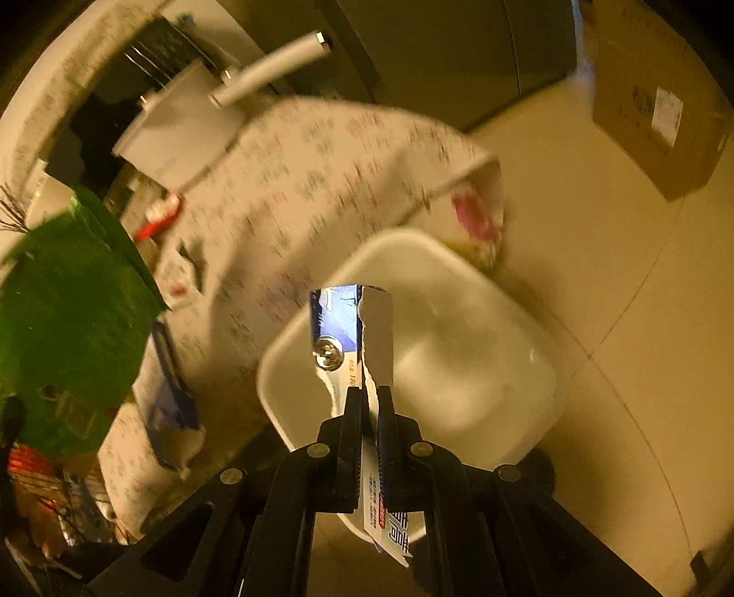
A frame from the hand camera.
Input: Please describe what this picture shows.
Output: A black gripper holds a torn piece of blue and white packaging above an open white bin, beside a table with a floral cloth that holds a white pot and assorted items, with a brown box on the tiled floor nearby.
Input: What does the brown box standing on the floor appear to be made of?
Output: Corrugated cardboard.
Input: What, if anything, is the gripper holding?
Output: The gripper is holding a torn piece of blue and white packaging.
Input: Looking at this photo, what's the depth of the point at (x=166, y=146)? Use millimeters. Tell me briefly.
Output: Around 300 millimetres.
Input: So which is further, the point at (x=539, y=409) or the torn blue carton at (x=353, y=331)? Tell me briefly.
Output: I'd go with the point at (x=539, y=409).
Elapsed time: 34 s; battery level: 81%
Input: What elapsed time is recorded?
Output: The recorded elapsed time is 34 s.
Input: Straight-line distance, the point at (x=149, y=457) to the torn blue carton at (x=353, y=331)? Use millimeters. Tell me briefly.
Output: About 356 millimetres.
